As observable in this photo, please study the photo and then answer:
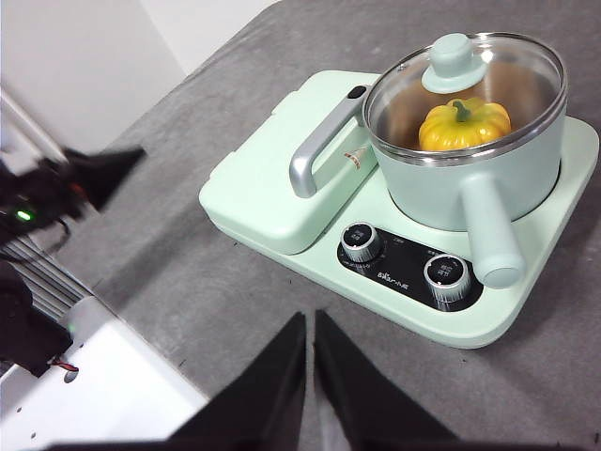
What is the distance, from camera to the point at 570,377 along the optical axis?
1.038ft

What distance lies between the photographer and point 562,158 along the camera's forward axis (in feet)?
1.238

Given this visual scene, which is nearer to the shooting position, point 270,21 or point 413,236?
point 413,236

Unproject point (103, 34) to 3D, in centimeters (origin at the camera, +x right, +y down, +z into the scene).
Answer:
(-64.7, -60.2, 134.7)

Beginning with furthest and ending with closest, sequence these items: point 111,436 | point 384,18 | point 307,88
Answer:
1. point 384,18
2. point 307,88
3. point 111,436

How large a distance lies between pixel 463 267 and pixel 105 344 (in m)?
0.420

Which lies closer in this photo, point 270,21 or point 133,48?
point 270,21

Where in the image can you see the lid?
(470, 85)

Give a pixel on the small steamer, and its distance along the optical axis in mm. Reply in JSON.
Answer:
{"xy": [470, 178], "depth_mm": 315}

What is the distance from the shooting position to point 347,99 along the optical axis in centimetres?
43.1

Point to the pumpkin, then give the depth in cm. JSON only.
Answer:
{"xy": [462, 122], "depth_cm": 37.6}

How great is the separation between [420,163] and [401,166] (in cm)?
2.0

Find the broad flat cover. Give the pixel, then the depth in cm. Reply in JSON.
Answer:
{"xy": [273, 178], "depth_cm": 44.8}

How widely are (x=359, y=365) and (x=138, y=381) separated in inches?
17.26

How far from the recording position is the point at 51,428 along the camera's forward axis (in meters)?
0.457

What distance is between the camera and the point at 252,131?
0.700 meters

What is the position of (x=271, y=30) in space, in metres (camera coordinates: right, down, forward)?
(-0.080, -0.427, 0.938)

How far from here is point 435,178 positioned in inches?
12.81

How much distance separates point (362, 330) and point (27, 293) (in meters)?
0.385

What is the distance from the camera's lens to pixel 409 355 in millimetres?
370

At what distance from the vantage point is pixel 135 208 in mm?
676
